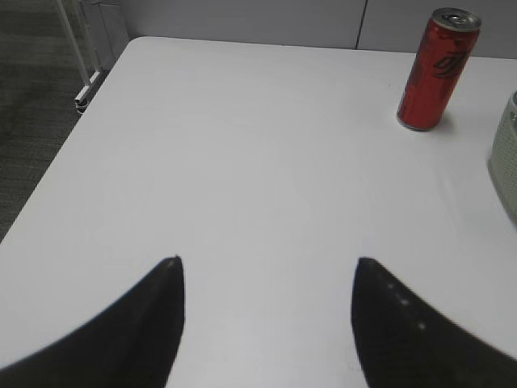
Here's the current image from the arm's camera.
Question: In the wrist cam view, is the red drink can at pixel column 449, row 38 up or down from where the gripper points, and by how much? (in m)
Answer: The red drink can is 0.067 meters up.

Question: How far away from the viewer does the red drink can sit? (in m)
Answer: 0.436 meters or so.

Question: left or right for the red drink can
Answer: Right, no doubt.

